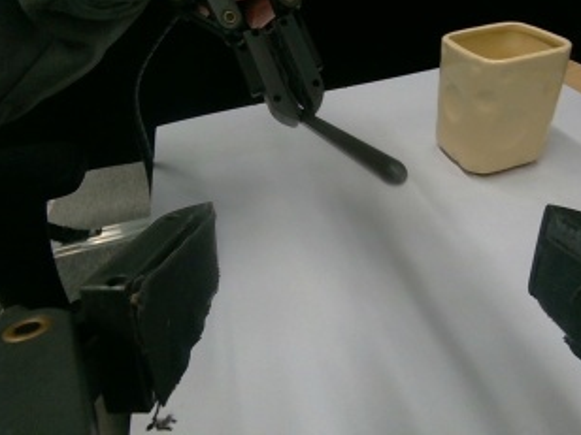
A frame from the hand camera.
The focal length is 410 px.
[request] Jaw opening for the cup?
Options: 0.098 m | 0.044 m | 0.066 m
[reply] 0.098 m
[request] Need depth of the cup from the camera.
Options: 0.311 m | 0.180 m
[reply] 0.311 m
